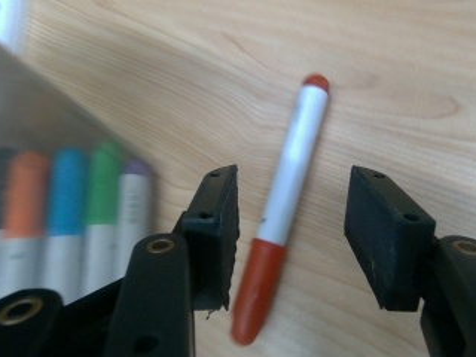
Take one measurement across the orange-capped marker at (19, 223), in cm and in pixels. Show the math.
Real size ≈ 1.8 cm
Endpoints: (5, 222), (42, 226)
Apparent size = √((42 − 5)² + (226 − 222)²) = 37 px
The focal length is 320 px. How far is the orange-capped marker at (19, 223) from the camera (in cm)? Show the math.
Distance from the camera = focal length × real size ÷ apparent size = 320 × 1.8 ÷ 37 = 15.6 cm
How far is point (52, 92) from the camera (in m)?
0.22
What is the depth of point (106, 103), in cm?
21.5
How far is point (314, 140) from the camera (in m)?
0.16
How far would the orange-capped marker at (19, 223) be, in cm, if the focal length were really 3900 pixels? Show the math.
Distance from the camera = focal length × real size ÷ apparent size = 3900 × 1.8 ÷ 37 = 189.7 cm
